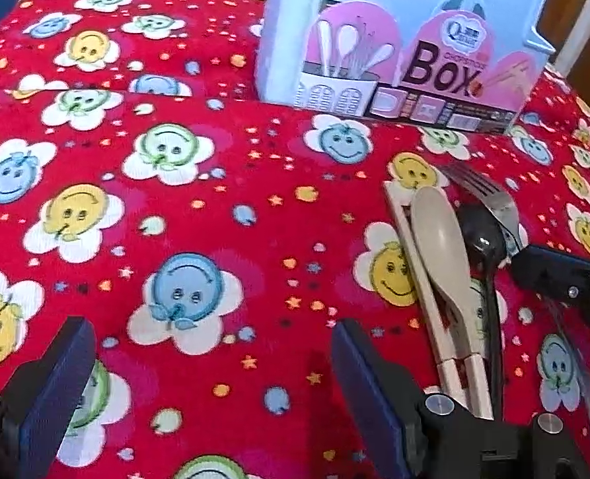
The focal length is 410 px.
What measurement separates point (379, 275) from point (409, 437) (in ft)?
0.313

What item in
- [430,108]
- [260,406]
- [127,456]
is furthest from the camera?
[430,108]

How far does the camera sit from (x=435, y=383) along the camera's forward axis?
0.470ft

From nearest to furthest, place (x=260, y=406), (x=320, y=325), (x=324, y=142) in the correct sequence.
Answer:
(x=260, y=406) → (x=320, y=325) → (x=324, y=142)

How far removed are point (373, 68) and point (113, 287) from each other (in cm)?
16.7

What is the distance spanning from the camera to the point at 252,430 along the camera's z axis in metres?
0.121

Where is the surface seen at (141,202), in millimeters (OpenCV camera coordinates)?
(-61, -15, 155)

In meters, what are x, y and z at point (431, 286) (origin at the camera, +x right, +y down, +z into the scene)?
(0.058, 0.020, 0.165)

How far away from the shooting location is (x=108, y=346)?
0.406 ft

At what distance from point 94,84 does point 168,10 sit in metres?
0.092

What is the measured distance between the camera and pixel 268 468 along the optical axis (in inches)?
4.54

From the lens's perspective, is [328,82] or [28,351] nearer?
[28,351]

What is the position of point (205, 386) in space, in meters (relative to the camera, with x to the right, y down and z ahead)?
(-0.028, 0.049, 0.126)

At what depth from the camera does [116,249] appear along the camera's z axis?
142 mm

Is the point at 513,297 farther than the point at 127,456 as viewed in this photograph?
Yes

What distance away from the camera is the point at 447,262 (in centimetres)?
16.8

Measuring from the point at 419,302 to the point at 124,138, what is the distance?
14.9cm

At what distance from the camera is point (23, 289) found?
12.4cm

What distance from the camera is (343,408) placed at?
0.432 ft

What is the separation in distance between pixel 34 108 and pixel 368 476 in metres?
0.221

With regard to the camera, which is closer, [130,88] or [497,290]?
[497,290]

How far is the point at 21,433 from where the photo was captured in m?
0.060

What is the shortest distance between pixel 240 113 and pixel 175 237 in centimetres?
8.3
